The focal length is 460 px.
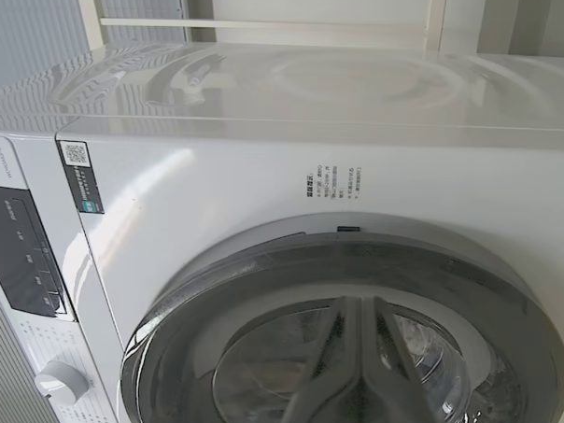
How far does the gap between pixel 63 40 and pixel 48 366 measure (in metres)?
0.862

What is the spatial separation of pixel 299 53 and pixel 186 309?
0.398 metres

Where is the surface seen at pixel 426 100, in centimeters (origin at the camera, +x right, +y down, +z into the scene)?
(14.8, -11.4, 45.8)

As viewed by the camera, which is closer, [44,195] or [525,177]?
[525,177]

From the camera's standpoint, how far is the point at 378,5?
3.429 feet

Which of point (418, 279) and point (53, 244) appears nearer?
point (418, 279)

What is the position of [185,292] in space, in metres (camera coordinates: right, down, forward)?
(-0.079, 0.069, 0.394)

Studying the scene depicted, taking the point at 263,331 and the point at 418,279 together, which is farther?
the point at 263,331

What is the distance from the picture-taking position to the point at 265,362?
1.637 feet

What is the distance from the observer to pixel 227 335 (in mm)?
444

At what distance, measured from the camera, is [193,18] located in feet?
3.664

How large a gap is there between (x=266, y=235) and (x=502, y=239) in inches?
8.14

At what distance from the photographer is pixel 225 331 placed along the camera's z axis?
0.438m

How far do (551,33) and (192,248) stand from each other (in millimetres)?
860

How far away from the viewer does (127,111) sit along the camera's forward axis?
42.9 cm

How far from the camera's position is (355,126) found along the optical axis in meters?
0.389

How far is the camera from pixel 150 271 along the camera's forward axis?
439mm
